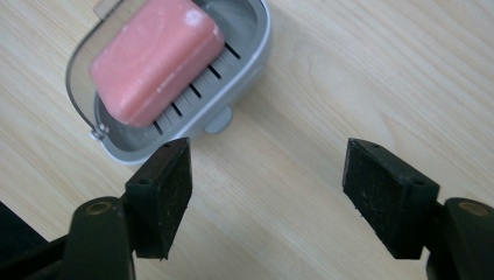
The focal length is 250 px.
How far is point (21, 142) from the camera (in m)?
0.21
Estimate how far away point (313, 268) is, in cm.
20.2
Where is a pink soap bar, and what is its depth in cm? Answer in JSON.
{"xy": [169, 42], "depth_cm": 15.1}
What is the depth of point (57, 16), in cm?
20.1
